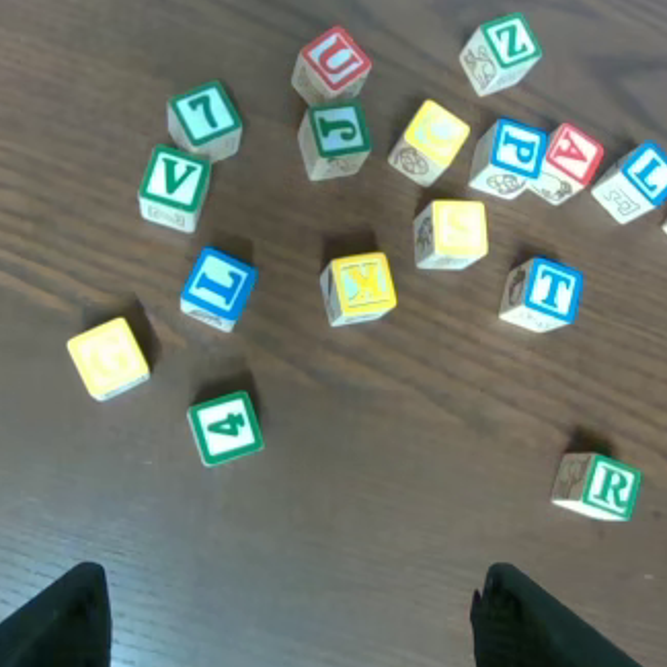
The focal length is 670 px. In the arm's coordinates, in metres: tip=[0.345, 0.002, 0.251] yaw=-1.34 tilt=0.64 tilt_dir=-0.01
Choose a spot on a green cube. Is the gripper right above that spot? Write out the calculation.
Green cube: pixel (226, 427)
Where the gripper would land: (195, 510)
Offset right in the picture ≈ 0.012 m
Offset up in the picture ≈ 0.041 m
Picture right, in the arm's axes = (cos(yaw), sin(yaw)) = (cos(-1.34), sin(-1.34)) = (0.229, -0.973)
Picture up, in the arm's axes = (-sin(yaw), cos(yaw)) = (0.973, 0.229)
Move = offset right · picture right + offset up · picture up = 0.012 · (0.229, -0.973) + 0.041 · (0.973, 0.229) = (0.043, -0.002) m
Goal = tip + move = (0.345, 0.002) + (0.043, -0.002) = (0.388, 0.000) m
Length of the move = √(0.043² + (-0.002)²) = 0.043 m
Lined up (within 0.02 m)? 0.043 ≥ 0.02, so no
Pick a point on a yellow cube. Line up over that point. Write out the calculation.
Yellow cube: pixel (107, 358)
Where the gripper would land: (195, 510)
Offset right in the picture ≈ -0.046 m
Offset up in the picture ≈ 0.074 m
Picture right, in the arm's axes = (cos(yaw), sin(yaw)) = (cos(-1.34), sin(-1.34)) = (0.229, -0.973)
Picture up, in the arm's axes = (-sin(yaw), cos(yaw)) = (0.973, 0.229)
Move = offset right · picture right + offset up · picture up = -0.046 · (0.229, -0.973) + 0.074 · (0.973, 0.229) = (0.061, 0.062) m
Goal = tip + move = (0.345, 0.002) + (0.061, 0.062) = (0.406, 0.064) m
Length of the move = √(0.061² + 0.062²) = 0.087 m
Lined up to begin with (within 0.02 m)? 0.087 ≥ 0.02, so no
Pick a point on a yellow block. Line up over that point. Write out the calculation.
Yellow block: pixel (436, 132)
Where the gripper would land: (195, 510)
Offset right in the picture ≈ 0.121 m
Offset up in the picture ≈ 0.206 m
Picture right, in the arm's axes = (cos(yaw), sin(yaw)) = (cos(-1.34), sin(-1.34)) = (0.229, -0.973)
Picture up, in the arm's axes = (-sin(yaw), cos(yaw)) = (0.973, 0.229)
Move = offset right · picture right + offset up · picture up = 0.121 · (0.229, -0.973) + 0.206 · (0.973, 0.229) = (0.228, -0.071) m
Goal = tip + move = (0.345, 0.002) + (0.228, -0.071) = (0.573, -0.069) m
Length of the move = √(0.228² + (-0.071)²) = 0.239 m
Lined up to begin with (within 0.02 m)? 0.239 ≥ 0.02, so no
